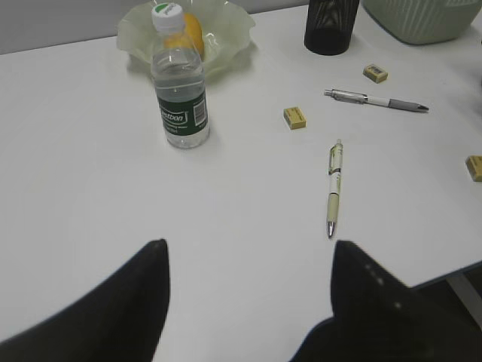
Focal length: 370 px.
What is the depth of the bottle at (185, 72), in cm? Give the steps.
Real size ≈ 5.6 cm
Edge pixels: (153, 80), (203, 69)
Size in pixels = √((203 − 153)² + (80 − 69)²) = 51 px
Distance = focal length × real size ÷ size in pixels = 370 × 5.6 ÷ 51 = 40.6 cm
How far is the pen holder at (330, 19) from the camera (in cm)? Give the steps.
Real size ≈ 7.2 cm
Edge pixels: (307, 23), (351, 28)
Size in pixels = √((351 − 307)² + (28 − 23)²) = 44 px
Distance = focal length × real size ÷ size in pixels = 370 × 7.2 ÷ 44 = 60.5 cm
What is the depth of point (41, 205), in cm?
42.0
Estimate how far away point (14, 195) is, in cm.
43.0
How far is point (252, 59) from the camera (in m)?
0.617
